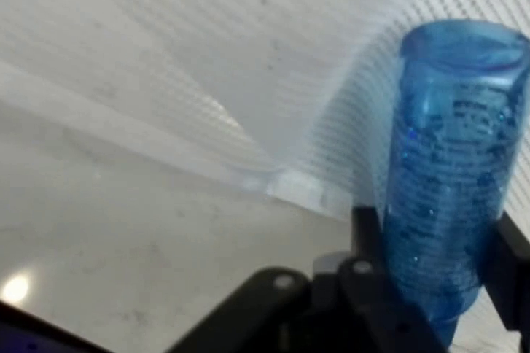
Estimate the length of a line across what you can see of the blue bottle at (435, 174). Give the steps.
Physical span ≈ 3.0 cm
Edge pixels: (389, 162), (505, 193)
Apparent span = sqrt((505 - 389)^2 + (193 - 162)^2) = 120 px
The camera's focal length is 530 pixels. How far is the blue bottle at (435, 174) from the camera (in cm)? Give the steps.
Depth = focal length * physical span / apparent span = 530 * 3.0 / 120 = 13.2 cm
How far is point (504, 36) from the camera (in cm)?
12.8
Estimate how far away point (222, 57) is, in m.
0.14
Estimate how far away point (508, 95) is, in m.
0.12
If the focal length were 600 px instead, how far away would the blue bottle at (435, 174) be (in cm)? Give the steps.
Depth = focal length * physical span / apparent span = 600 * 3.0 / 120 = 15.0 cm
